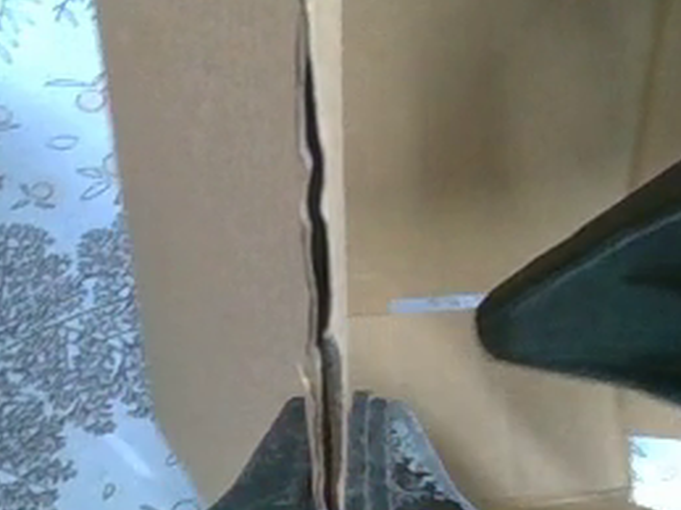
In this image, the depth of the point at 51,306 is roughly 298 mm.
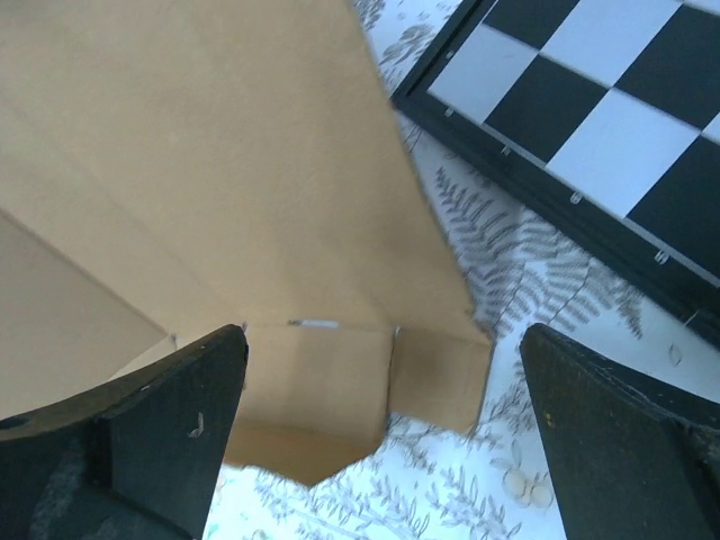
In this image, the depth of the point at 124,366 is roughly 278 mm.
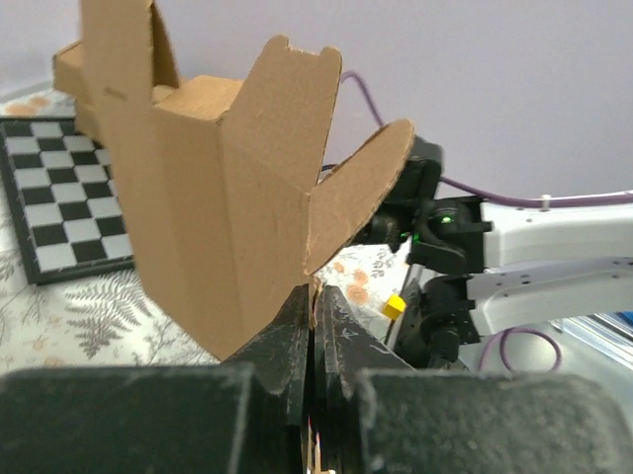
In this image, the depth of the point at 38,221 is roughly 527 mm.
